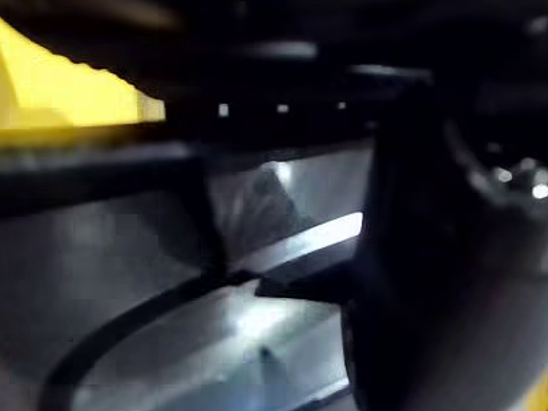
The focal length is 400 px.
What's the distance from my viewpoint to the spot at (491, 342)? I'd say 6.1 cm.
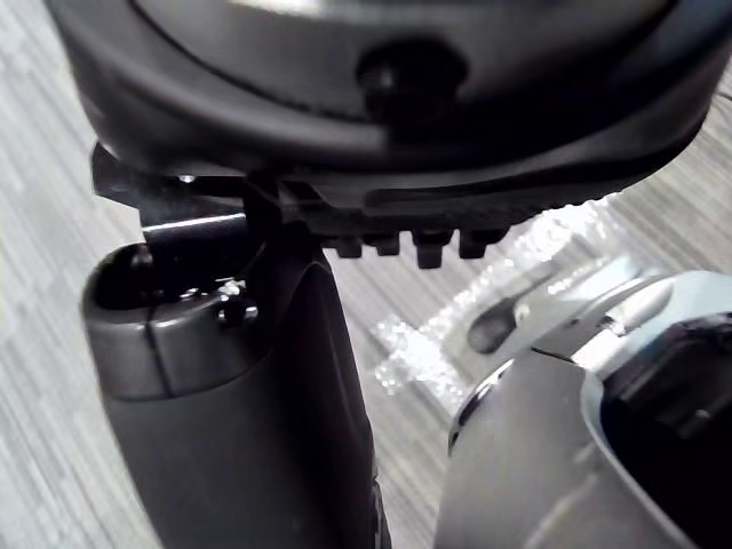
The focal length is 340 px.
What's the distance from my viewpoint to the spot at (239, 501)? I'd say 6.1 cm.
